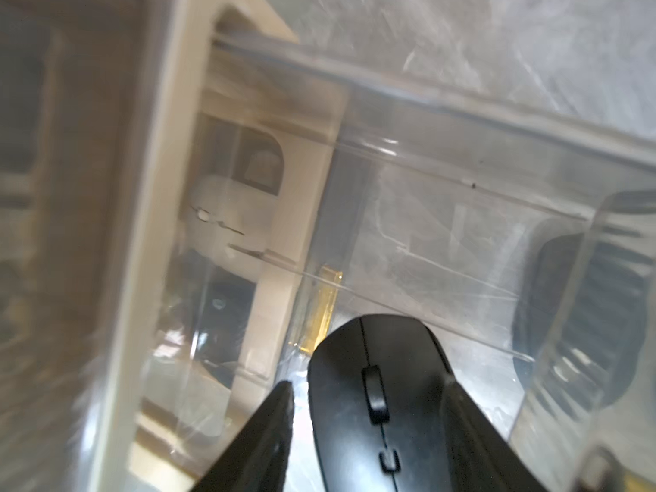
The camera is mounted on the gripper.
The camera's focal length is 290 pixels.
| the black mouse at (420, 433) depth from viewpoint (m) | 0.10 |
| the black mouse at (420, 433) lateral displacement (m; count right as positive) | 0.02 |
